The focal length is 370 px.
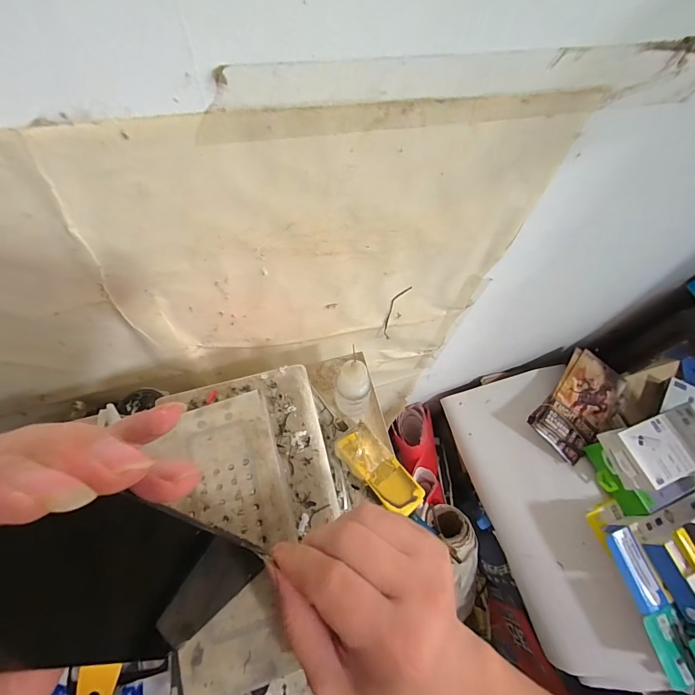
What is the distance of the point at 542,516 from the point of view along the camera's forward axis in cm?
75.8

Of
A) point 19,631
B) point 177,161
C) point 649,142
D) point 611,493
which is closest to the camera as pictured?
point 177,161

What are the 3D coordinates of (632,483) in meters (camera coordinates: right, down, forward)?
(0.511, 0.243, 0.658)

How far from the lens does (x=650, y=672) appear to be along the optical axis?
2.084 feet

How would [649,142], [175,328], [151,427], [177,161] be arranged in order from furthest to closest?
[649,142] → [175,328] → [177,161] → [151,427]

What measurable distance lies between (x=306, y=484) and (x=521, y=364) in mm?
699

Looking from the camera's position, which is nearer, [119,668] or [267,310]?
[119,668]

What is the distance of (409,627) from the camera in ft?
0.520

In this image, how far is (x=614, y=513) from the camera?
706 mm

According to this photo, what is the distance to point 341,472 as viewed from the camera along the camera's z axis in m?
0.370

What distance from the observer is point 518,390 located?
2.692 ft

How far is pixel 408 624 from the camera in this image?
0.159 meters

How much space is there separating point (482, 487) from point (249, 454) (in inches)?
28.88

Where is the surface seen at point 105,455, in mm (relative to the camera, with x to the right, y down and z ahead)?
(-68, 31, 104)

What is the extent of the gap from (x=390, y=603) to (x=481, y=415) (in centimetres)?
73.5

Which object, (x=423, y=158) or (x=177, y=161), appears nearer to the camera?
(x=177, y=161)

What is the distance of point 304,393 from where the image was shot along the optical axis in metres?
0.328

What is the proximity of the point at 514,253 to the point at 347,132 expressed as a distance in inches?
23.11

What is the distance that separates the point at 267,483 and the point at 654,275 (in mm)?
700

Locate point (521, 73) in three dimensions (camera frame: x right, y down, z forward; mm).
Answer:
(118, -187, 250)

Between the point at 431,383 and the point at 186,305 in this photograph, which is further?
the point at 431,383

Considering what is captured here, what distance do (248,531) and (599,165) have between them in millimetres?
694

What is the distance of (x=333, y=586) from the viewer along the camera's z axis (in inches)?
6.69
